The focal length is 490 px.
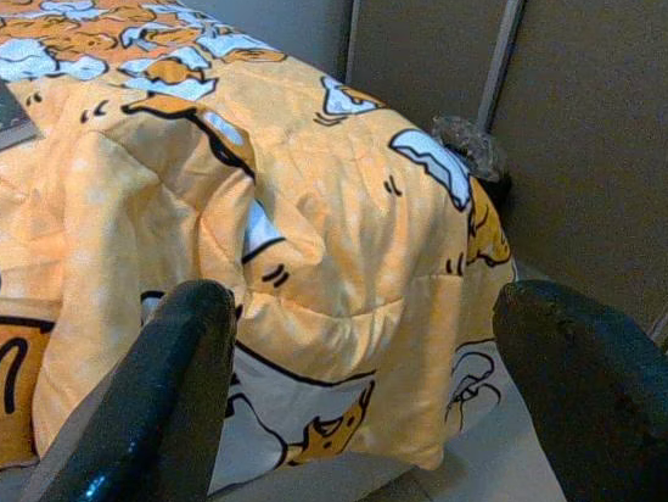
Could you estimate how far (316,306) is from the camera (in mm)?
413

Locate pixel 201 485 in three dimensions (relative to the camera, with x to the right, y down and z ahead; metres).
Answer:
(-0.021, 0.037, 0.078)

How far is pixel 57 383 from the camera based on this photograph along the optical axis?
0.963 ft

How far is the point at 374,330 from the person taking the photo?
0.459 meters

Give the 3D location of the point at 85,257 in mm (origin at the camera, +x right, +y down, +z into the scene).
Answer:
(-152, 4, 301)

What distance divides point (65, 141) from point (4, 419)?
200 mm

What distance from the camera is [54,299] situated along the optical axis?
1.115ft

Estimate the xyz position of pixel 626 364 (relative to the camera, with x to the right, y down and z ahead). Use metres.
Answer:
(0.039, 0.015, 0.067)

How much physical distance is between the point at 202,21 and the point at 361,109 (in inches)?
21.06

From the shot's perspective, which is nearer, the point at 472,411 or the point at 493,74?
the point at 472,411

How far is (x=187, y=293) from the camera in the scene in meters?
0.088

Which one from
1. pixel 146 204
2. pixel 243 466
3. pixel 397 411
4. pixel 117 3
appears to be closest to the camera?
pixel 146 204

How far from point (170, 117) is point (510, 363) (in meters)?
0.338

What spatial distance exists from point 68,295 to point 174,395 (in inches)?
10.74

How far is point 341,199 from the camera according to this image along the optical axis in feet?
1.562

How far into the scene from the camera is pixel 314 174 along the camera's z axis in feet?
1.596

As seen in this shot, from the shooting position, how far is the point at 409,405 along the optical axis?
562mm

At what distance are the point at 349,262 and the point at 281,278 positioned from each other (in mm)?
81

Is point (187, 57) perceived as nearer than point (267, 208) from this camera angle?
No

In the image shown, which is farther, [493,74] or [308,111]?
[493,74]

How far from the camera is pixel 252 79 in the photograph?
67.3 cm

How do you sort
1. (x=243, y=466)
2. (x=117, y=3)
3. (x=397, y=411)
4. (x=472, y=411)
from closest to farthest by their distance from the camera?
1. (x=243, y=466)
2. (x=397, y=411)
3. (x=472, y=411)
4. (x=117, y=3)

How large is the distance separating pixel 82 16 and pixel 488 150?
3.075 ft
